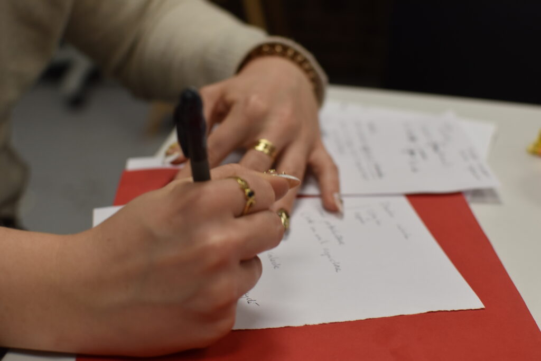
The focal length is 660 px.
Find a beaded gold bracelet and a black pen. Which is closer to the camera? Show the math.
Beaded gold bracelet: pixel (291, 57), depth ≈ 61.1 cm
Black pen: pixel (193, 133), depth ≈ 35.3 cm
Comparison: 35.3 < 61.1
Closer: black pen
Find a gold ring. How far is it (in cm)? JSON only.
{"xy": [246, 194], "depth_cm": 38.4}
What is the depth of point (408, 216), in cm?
50.8
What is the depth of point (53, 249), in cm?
39.8
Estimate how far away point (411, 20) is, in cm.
88.1
